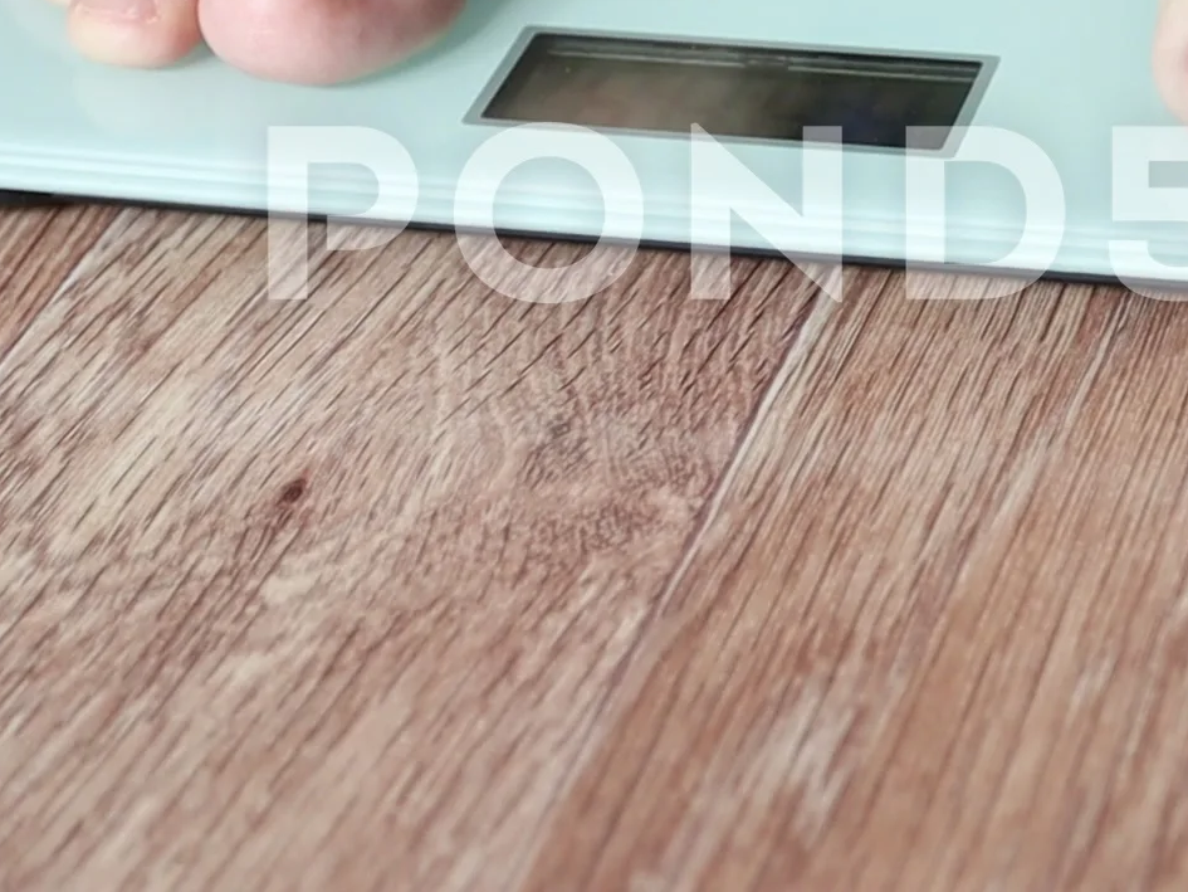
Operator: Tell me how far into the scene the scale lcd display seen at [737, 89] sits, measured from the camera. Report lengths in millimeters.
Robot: 529 mm
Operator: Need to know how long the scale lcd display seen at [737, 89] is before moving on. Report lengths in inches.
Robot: 2.6 in
